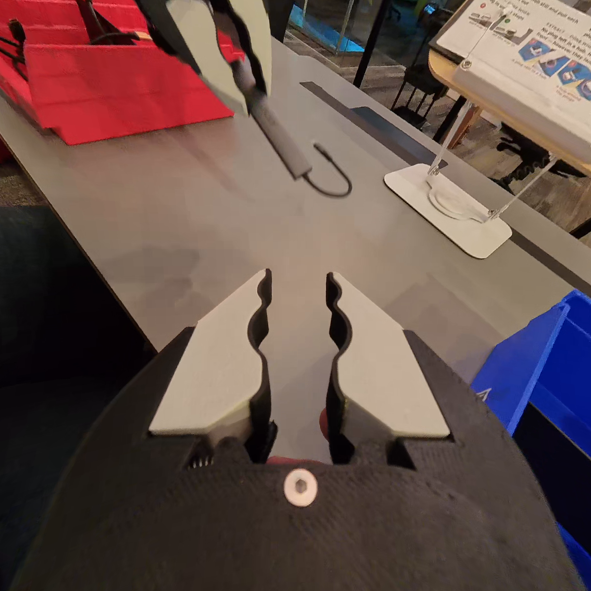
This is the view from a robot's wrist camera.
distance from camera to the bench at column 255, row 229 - 35.0 cm
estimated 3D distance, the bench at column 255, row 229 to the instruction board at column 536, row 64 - 41.2 cm
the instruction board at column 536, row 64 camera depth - 34.6 cm
